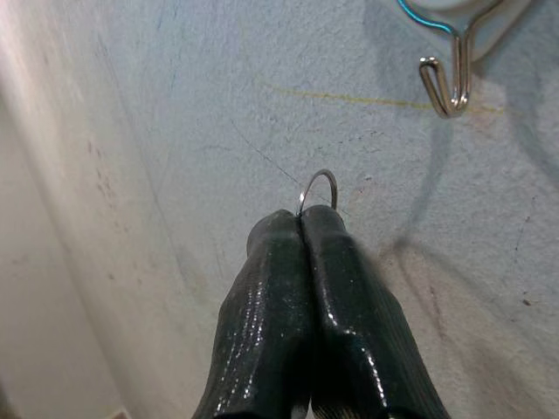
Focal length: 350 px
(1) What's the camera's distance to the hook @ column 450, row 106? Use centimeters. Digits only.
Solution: 10.4
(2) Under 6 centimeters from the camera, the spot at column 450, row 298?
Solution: No.
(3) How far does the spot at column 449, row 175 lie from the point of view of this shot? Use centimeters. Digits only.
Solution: 11.0
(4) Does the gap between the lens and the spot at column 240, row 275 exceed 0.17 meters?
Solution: No.
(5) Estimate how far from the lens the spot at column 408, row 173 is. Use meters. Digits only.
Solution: 0.121
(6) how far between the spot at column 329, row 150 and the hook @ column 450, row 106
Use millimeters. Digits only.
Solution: 53
